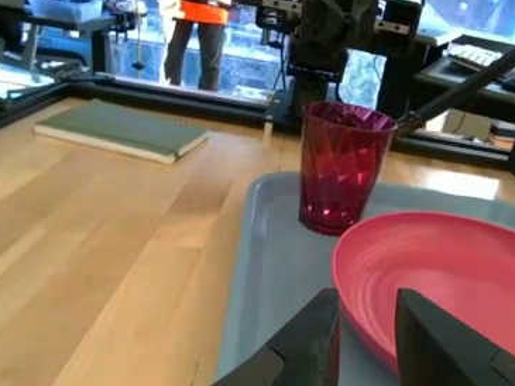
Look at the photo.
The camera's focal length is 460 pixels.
If you pull the plate at (511, 286) toward the centre of the photo, on which side of it are you, left or right?
Answer: left
Sliding the plate at (511, 286) straight sideways out of the frame, which way is the longer trip, left or right?
Answer: left
